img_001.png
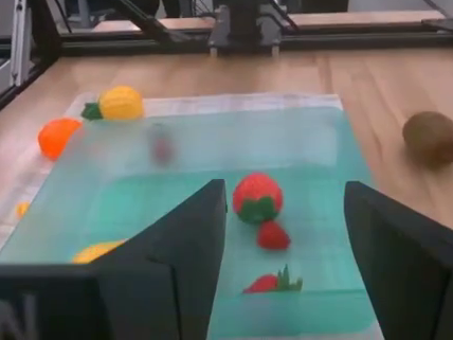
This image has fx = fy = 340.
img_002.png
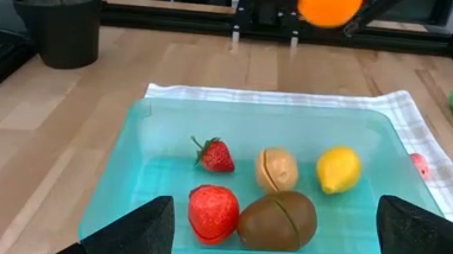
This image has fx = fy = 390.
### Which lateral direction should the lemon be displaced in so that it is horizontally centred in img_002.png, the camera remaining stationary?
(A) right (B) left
B

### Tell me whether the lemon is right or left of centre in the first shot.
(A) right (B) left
B

